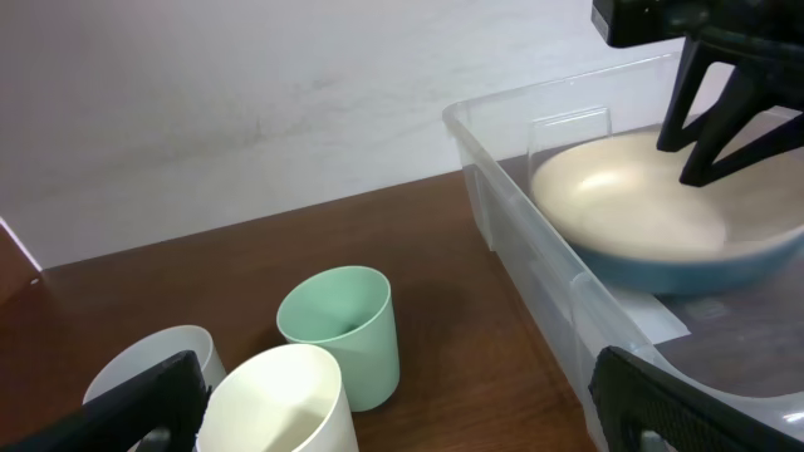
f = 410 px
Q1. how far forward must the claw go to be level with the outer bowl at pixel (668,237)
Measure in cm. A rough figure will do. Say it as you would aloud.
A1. Twenty-four centimetres.

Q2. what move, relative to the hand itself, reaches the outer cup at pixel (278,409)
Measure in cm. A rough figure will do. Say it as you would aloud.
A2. Eight centimetres left, fourteen centimetres down, eleven centimetres forward.

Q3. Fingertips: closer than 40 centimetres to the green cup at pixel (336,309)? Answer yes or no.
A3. Yes.

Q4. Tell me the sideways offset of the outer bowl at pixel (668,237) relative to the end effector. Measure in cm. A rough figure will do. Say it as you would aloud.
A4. Twenty-three centimetres right.

